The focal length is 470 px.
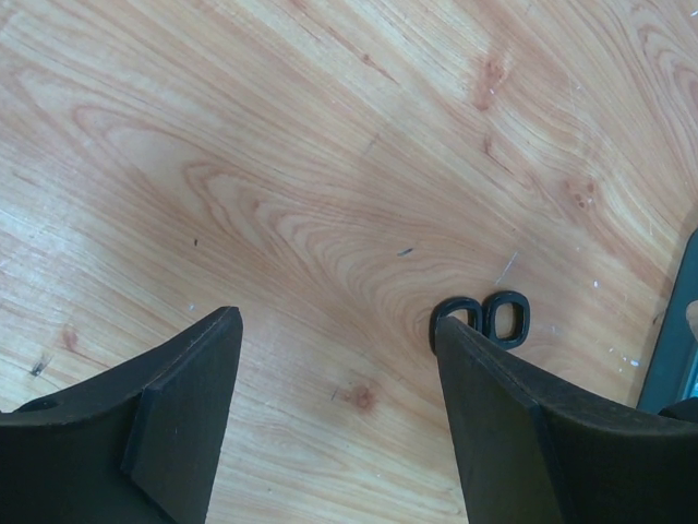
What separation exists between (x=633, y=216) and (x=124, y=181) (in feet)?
0.933

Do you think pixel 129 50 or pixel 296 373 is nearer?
pixel 129 50

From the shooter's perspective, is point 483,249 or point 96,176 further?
point 483,249

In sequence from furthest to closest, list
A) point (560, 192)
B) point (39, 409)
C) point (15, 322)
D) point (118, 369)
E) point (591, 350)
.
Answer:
point (591, 350)
point (560, 192)
point (15, 322)
point (118, 369)
point (39, 409)

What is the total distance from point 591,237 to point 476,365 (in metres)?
0.210

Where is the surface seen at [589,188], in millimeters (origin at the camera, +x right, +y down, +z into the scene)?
(139, -43, 274)

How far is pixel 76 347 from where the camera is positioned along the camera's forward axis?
177 millimetres

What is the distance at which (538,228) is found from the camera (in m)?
0.262

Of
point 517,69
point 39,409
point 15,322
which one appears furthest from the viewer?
point 517,69

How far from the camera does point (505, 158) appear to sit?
0.810 feet

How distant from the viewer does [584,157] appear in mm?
269

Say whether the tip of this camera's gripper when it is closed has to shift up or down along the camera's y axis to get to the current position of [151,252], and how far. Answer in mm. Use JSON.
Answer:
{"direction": "up", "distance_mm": 24}

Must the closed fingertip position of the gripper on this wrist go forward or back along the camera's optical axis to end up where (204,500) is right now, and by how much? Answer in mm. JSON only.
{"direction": "back", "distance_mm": 35}

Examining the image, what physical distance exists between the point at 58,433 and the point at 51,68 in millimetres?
157

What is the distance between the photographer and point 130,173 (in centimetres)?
17.7

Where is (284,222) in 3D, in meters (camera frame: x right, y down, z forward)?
(-0.028, -0.017, 0.204)

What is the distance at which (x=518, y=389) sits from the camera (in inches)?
3.43

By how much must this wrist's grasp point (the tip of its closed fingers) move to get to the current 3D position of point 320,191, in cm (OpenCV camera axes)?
(-0.9, -5.1, 5.9)

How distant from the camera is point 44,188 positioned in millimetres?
166

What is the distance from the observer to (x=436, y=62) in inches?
8.78

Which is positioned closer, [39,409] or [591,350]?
[39,409]

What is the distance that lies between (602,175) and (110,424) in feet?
0.943

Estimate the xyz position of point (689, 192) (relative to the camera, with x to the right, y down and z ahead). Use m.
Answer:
(0.223, -0.045, 0.310)

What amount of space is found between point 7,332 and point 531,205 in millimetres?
248

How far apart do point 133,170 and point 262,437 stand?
127mm

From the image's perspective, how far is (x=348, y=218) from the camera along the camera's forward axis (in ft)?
0.708

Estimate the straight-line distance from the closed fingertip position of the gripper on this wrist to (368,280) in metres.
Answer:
0.077
